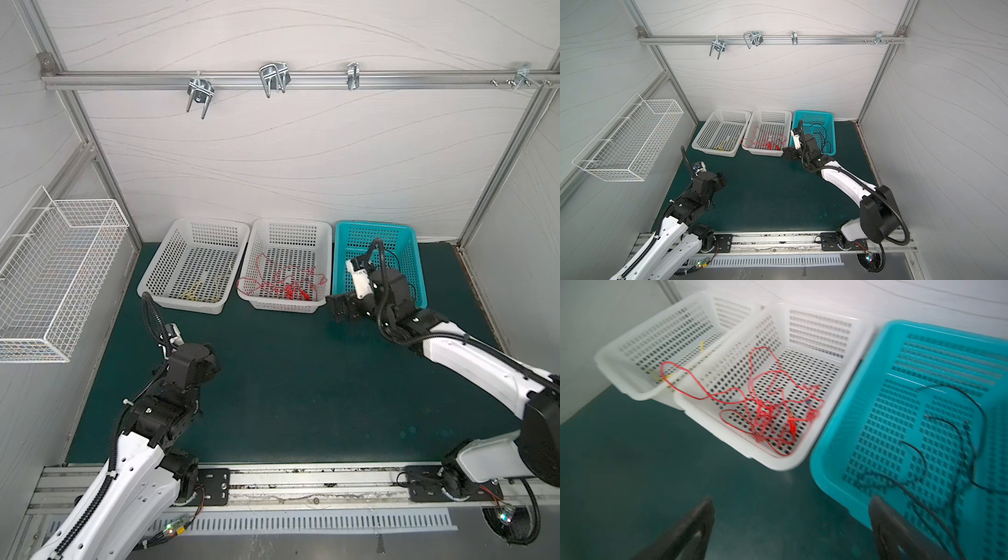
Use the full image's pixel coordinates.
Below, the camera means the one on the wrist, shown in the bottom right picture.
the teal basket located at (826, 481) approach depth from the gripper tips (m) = 0.070
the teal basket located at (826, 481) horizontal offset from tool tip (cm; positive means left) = -4.5
